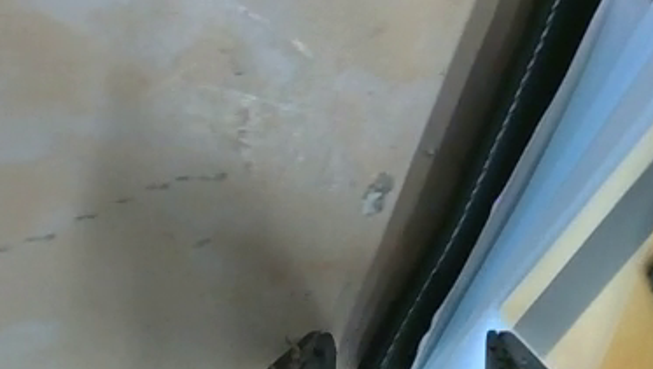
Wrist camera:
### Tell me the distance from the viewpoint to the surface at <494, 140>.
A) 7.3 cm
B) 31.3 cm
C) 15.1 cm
C

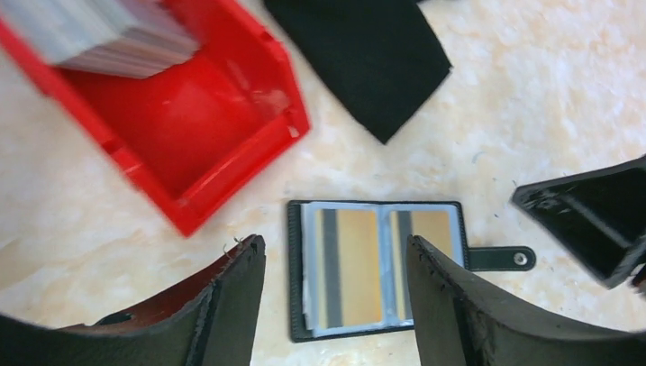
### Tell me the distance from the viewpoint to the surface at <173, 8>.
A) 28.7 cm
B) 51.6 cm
A

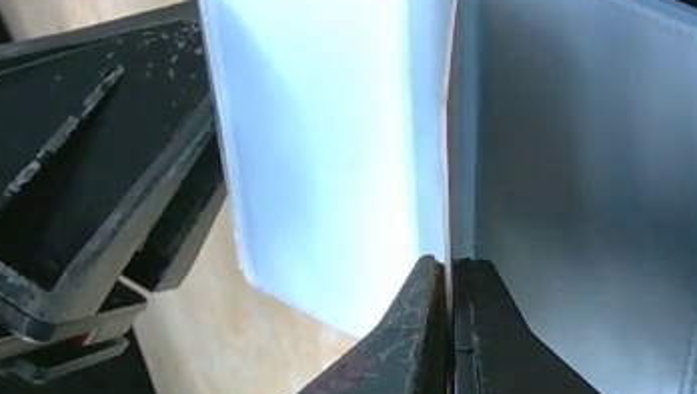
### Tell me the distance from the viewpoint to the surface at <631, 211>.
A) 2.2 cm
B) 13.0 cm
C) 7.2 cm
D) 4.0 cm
B

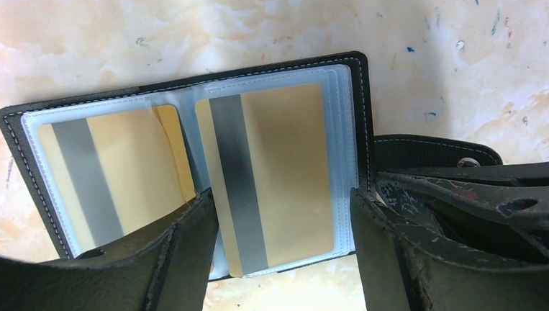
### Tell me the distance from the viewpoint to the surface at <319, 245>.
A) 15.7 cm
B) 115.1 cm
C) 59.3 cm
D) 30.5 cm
A

